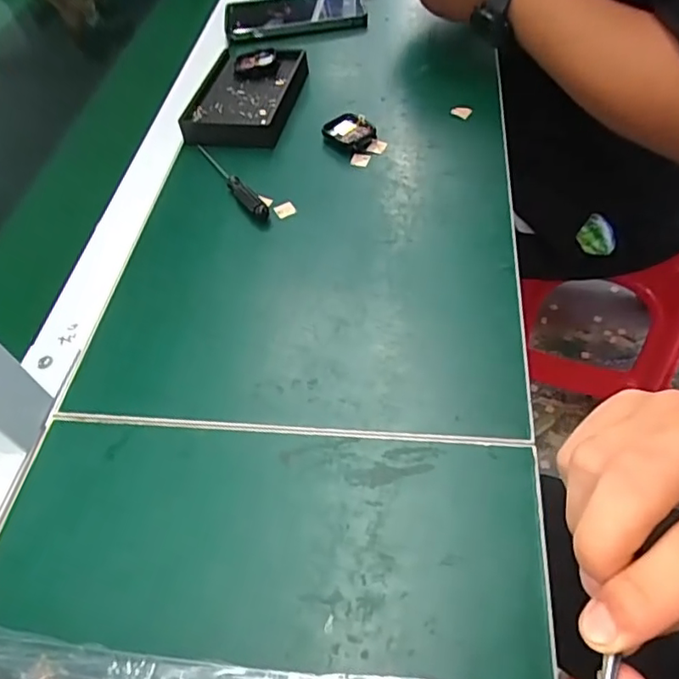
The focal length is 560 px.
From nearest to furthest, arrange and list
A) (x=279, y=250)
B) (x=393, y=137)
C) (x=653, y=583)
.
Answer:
1. (x=653, y=583)
2. (x=279, y=250)
3. (x=393, y=137)

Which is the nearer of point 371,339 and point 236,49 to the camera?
point 371,339

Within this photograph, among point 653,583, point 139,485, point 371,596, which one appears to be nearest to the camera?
point 653,583

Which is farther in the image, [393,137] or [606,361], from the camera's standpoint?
[606,361]

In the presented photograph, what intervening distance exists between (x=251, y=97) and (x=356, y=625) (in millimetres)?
465

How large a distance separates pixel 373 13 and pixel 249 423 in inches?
21.34

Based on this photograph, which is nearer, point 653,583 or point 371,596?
point 653,583

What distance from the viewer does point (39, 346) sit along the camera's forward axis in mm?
399

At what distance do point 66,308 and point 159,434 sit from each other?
0.477 ft

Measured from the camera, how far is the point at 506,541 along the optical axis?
0.951 feet

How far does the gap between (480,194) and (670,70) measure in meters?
0.165

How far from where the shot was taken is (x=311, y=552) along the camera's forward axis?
0.979 feet

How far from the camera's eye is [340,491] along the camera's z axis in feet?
1.033

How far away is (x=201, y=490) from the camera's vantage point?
322 millimetres

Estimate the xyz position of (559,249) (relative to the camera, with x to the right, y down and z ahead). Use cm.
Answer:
(27.8, -11.3, 71.4)

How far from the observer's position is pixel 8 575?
0.310 m

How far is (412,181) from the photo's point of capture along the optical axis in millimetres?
469

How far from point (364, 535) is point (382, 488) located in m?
0.028

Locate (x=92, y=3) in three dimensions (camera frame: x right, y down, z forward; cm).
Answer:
(-60.7, -82.6, 139.0)

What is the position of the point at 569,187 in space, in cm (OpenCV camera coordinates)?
(27.1, -18.0, 66.8)

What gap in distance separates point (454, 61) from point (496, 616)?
53.2 cm

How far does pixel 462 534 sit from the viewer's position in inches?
11.58

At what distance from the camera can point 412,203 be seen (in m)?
0.458
